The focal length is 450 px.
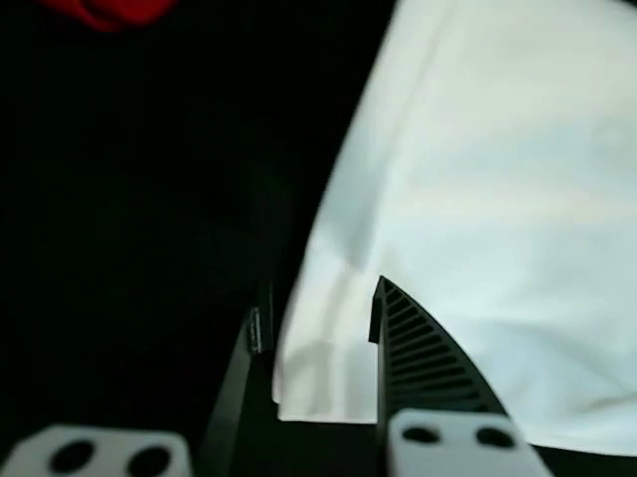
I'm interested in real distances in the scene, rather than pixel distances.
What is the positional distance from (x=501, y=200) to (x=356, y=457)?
0.363 feet

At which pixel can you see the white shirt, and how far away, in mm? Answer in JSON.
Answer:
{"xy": [478, 199], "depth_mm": 153}

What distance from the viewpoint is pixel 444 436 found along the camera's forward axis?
7.6 cm

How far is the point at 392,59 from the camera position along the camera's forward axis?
0.144 meters

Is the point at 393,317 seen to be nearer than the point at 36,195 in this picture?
Yes

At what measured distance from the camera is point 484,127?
0.150 meters

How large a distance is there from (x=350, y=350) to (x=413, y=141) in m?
0.074

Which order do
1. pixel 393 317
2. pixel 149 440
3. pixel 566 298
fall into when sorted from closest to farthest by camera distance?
pixel 149 440 → pixel 393 317 → pixel 566 298

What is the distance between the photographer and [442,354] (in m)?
0.099

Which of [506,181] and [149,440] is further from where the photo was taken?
[506,181]

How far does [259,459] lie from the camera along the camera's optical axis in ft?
0.585

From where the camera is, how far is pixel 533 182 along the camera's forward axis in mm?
154

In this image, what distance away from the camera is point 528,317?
6.30 inches

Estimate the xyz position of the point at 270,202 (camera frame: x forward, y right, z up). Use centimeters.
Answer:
(15.7, -1.7, 1.2)

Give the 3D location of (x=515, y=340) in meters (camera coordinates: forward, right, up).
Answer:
(0.161, 0.070, -0.037)

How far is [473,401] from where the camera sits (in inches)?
3.35

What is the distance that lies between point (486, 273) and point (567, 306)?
3.2 centimetres

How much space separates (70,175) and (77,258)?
0.031m
